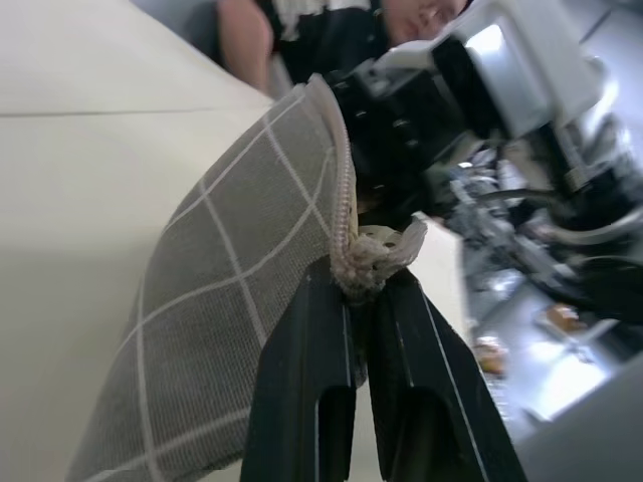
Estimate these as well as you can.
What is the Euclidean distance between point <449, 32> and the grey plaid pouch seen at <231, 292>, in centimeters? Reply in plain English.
Measured in 3D, the distance from point <449, 32> to the grey plaid pouch seen at <231, 292> is 11.5 centimeters.
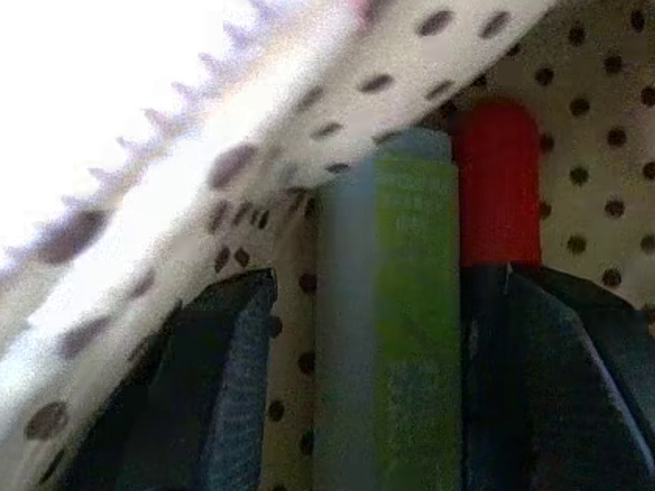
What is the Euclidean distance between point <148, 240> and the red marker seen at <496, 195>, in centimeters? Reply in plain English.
Measured in 3D, the distance from point <148, 240> to the red marker seen at <496, 195> is 7.1 centimeters.
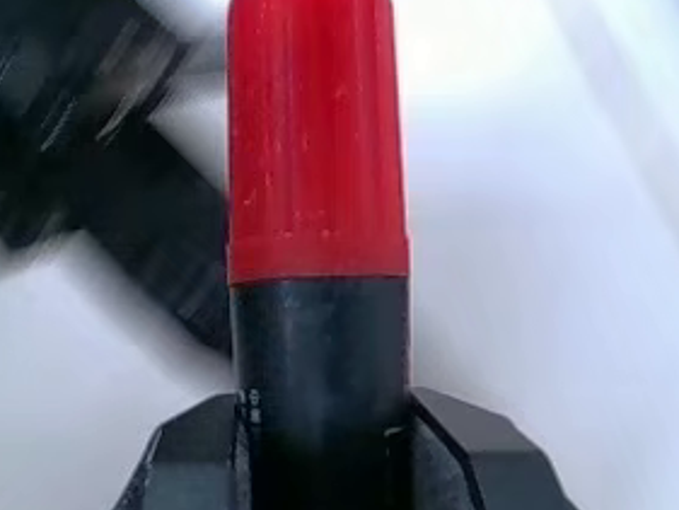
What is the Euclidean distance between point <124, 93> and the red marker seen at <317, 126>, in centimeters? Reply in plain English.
Measured in 3D, the distance from point <124, 93> to the red marker seen at <317, 126> is 10.0 centimeters.
